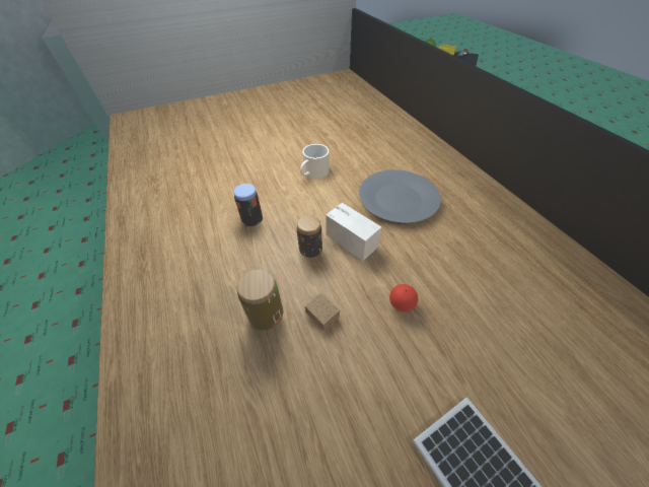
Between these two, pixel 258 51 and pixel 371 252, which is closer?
pixel 371 252

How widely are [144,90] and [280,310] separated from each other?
1243 mm

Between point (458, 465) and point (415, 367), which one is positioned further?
point (415, 367)

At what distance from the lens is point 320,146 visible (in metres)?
1.001

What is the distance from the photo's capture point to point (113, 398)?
0.579 m

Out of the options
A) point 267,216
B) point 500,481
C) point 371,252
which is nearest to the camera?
point 500,481

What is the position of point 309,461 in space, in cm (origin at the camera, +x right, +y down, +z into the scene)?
(-2.5, 36.5, 51.0)

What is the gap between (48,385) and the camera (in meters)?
1.379

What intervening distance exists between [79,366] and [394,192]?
5.355 ft

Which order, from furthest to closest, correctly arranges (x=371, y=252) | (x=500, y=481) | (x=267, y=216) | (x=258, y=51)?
(x=258, y=51) → (x=267, y=216) → (x=371, y=252) → (x=500, y=481)

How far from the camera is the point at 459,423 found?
53.0 cm

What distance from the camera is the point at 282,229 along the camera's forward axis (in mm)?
858

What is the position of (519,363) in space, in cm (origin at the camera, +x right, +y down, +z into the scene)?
(39.1, 24.1, 60.9)

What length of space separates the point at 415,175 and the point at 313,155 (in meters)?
0.341

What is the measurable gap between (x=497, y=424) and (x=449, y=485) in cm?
14.1

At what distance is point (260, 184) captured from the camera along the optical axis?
0.993 metres

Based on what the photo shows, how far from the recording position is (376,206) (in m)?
0.904

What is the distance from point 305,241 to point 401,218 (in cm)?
29.6

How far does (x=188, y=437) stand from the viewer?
0.535 m

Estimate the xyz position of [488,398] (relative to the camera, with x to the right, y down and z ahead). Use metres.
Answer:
(0.307, 0.289, 0.569)

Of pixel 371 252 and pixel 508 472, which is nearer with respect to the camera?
pixel 508 472

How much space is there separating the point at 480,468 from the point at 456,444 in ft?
0.141

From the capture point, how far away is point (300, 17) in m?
1.359
